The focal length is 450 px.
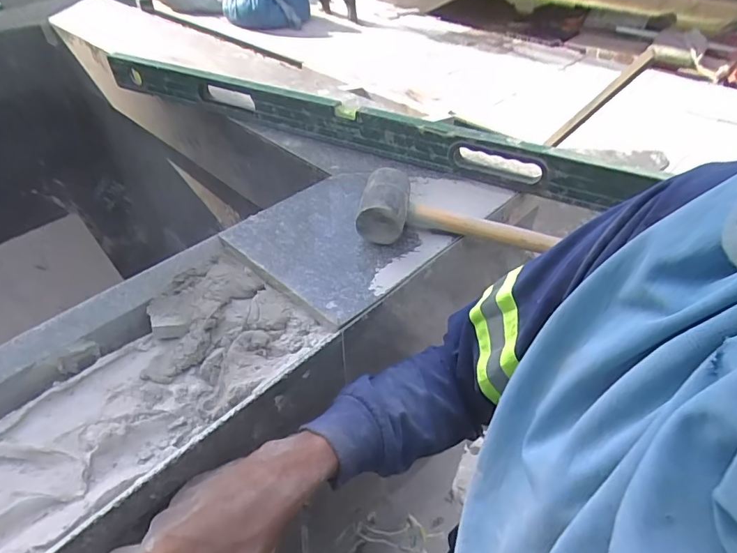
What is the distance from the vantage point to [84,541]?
0.30 metres

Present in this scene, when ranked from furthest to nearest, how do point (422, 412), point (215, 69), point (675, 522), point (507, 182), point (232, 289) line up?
point (215, 69) > point (507, 182) > point (232, 289) > point (422, 412) > point (675, 522)

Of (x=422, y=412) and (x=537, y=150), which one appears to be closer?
(x=422, y=412)

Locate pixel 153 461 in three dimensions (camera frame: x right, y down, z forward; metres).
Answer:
(-0.181, 0.156, 0.380)

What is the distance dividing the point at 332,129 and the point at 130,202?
1108 millimetres

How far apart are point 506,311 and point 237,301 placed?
0.906 feet

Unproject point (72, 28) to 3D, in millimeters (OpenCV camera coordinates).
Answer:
(-729, -611, 1111)

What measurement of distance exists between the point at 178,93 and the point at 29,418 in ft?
1.91

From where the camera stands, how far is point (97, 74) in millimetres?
1070

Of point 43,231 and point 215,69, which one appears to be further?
point 43,231

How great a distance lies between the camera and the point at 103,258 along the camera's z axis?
1521mm

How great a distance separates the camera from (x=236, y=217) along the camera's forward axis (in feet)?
3.32

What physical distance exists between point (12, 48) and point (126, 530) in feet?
4.12

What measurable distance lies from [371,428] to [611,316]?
0.681 feet

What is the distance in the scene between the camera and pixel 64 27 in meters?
1.12

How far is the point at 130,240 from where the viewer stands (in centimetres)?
159.1

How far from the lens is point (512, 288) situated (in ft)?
1.23

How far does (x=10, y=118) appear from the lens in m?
1.20

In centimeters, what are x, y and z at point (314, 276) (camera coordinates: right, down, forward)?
(-5.6, 0.0, 46.8)

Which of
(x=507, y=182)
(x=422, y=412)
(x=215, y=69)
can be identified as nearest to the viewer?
(x=422, y=412)

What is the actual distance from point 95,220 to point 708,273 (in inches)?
65.98

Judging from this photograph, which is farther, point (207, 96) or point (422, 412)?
point (207, 96)

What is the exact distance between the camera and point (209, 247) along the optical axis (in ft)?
1.69
